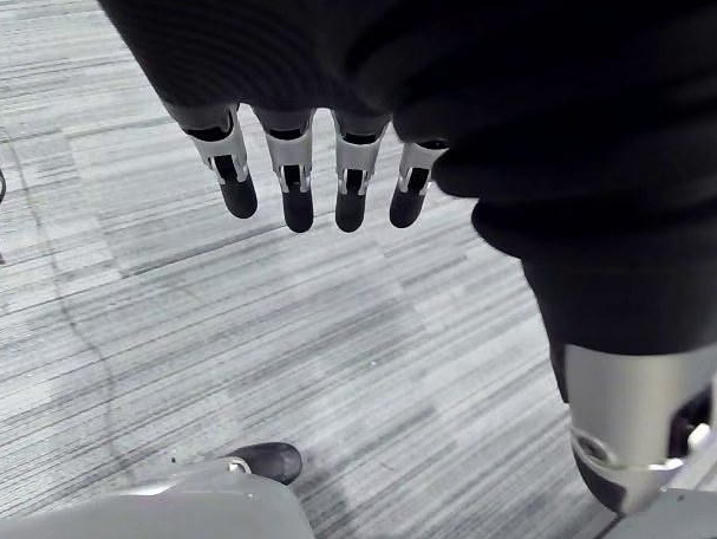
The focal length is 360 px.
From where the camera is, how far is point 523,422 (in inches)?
25.67

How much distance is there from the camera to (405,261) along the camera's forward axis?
71.9 cm

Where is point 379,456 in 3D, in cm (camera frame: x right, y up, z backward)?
(3.5, -30.6, -57.6)

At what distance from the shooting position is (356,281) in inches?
26.65

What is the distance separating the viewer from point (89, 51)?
2.361 ft

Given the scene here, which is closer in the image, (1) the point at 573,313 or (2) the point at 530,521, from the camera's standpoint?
(1) the point at 573,313

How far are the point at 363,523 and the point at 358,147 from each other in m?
0.59

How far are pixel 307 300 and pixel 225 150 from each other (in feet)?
1.70

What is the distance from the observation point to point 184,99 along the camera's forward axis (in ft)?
0.27

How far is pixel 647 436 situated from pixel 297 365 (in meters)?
0.55

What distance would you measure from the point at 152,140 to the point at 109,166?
0.294 ft

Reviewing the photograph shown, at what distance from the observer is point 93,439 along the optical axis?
49.9 centimetres

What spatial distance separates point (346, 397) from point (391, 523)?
0.20 metres

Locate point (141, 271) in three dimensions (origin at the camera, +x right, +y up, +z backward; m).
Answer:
(-0.354, -0.003, -0.590)

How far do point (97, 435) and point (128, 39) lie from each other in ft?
1.99

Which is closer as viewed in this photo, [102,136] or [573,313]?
[573,313]

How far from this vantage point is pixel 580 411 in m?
0.09

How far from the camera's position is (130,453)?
0.50 metres

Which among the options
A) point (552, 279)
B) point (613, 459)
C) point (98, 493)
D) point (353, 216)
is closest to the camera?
point (552, 279)

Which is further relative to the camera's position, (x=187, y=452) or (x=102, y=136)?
(x=102, y=136)

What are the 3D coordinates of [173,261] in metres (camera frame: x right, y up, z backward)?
(-0.312, 0.013, -0.607)

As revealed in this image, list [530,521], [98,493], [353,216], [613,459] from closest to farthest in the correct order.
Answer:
[613,459]
[353,216]
[98,493]
[530,521]

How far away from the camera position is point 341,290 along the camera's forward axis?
664 mm
